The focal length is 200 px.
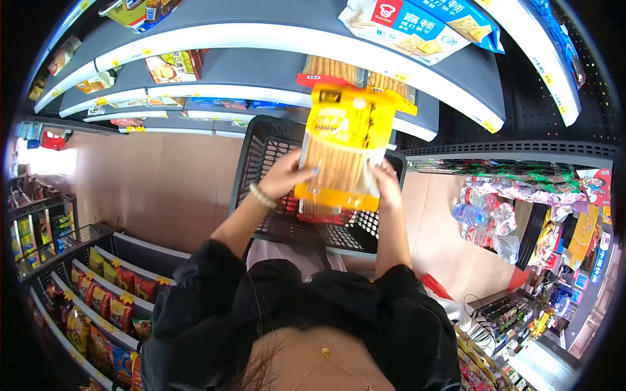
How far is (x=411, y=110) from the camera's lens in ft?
1.54

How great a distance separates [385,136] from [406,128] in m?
0.28

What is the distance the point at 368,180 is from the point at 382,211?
0.08 meters

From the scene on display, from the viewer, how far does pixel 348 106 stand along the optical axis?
35.8 cm

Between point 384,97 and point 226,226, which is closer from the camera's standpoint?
point 226,226

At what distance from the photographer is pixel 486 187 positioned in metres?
0.63

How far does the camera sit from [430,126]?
1.639 ft

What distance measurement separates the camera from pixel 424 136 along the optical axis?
56.4 centimetres

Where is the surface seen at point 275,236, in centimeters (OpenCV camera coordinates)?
(-12.8, 11.2, 58.2)

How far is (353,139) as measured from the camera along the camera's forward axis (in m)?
0.36

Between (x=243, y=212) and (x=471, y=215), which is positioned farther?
(x=471, y=215)

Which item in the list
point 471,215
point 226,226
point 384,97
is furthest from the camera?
point 471,215

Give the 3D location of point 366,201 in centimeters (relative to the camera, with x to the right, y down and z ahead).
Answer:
(9.3, 0.5, 38.9)

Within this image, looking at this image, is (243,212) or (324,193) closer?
(243,212)

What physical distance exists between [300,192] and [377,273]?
244 mm

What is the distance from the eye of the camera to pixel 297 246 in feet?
1.81

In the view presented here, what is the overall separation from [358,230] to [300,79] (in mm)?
647

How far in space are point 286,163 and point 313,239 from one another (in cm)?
31.1

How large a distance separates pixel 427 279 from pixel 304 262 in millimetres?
1562

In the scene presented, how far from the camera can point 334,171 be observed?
37.3cm

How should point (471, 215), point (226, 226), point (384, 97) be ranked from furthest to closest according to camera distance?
point (471, 215) → point (384, 97) → point (226, 226)

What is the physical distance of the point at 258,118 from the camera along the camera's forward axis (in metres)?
0.53

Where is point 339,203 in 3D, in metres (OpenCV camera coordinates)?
(0.041, 0.008, 0.382)
